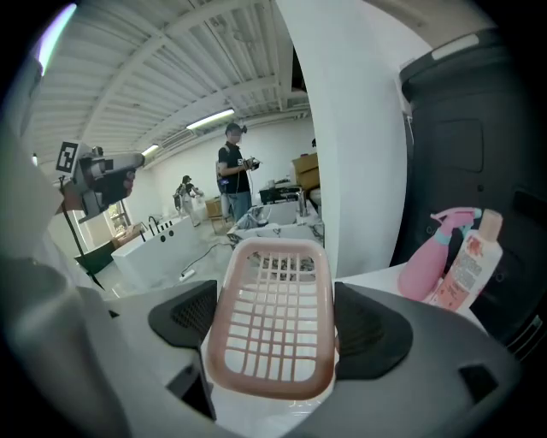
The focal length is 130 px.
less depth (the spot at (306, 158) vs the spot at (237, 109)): spot at (306, 158)
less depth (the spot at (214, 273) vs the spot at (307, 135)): spot at (214, 273)
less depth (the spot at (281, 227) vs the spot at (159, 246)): spot at (281, 227)
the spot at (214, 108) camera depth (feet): 7
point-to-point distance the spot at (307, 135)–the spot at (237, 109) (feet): 7
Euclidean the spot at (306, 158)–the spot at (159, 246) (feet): 8
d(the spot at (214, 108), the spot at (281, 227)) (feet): 11
